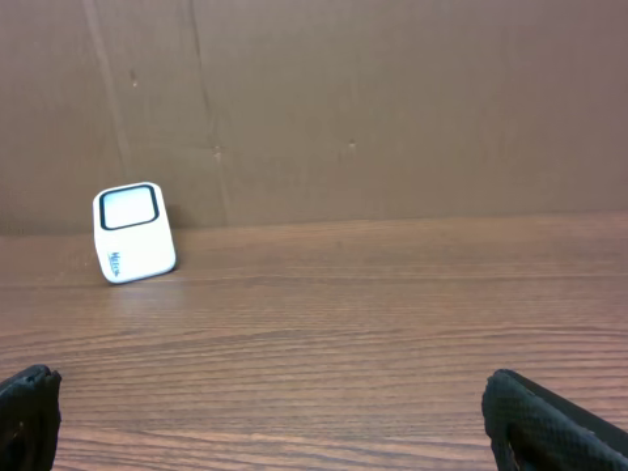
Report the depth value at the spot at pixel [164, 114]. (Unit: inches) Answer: 23.0 inches
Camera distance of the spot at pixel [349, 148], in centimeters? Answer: 58.9 centimeters
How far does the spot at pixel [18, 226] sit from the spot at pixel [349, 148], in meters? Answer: 0.569 meters
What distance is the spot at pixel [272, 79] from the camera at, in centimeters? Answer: 55.4 centimeters
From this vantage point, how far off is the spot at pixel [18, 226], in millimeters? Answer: 683 millimeters
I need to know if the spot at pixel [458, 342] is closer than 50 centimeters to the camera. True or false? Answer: true
